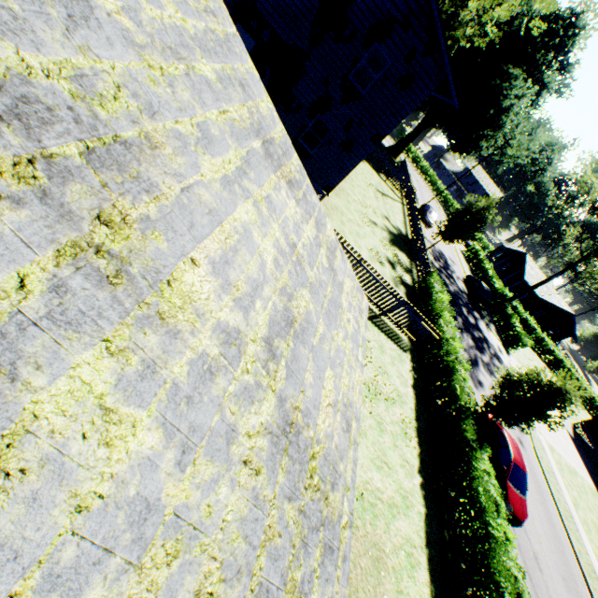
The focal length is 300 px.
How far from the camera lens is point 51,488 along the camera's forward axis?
3.34ft

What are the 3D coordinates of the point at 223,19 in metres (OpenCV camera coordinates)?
(-0.82, -3.04, 3.25)

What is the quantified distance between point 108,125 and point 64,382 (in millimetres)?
1345

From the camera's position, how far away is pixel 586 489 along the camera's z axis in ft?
82.1

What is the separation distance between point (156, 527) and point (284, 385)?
4.07 feet

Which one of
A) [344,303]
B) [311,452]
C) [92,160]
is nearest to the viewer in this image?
[92,160]

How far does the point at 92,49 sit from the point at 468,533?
1505cm

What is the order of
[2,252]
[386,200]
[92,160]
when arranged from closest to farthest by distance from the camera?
[2,252], [92,160], [386,200]

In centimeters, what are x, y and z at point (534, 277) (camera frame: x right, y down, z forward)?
(3879, -361, 4916)

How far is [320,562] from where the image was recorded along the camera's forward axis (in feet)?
7.09

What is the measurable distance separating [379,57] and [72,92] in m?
21.8

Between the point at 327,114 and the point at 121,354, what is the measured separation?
16164 mm

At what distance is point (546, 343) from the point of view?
148 ft

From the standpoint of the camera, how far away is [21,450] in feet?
3.22

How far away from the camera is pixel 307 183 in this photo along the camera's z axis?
4.20 m

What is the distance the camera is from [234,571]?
5.04 ft

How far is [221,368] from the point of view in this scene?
1.84m

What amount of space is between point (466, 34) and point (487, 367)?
3356cm

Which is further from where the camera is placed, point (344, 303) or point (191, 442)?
point (344, 303)

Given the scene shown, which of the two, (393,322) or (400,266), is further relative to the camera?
(400,266)

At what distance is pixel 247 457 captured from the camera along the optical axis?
5.99 feet

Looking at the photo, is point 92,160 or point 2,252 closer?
point 2,252

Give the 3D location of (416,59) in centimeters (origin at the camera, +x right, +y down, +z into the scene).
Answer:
(493, -1008, 1258)
